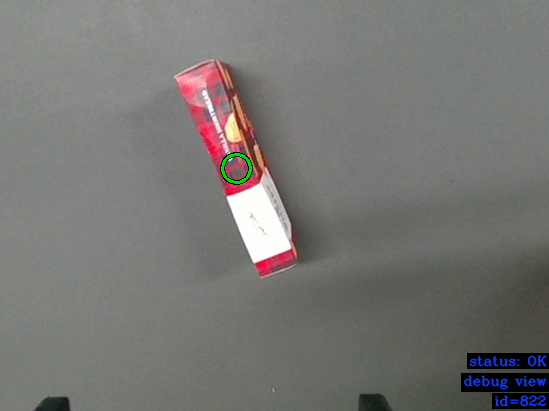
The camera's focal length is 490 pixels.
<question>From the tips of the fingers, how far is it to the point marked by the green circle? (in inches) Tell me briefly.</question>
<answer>Around 13 in, I'd say.</answer>
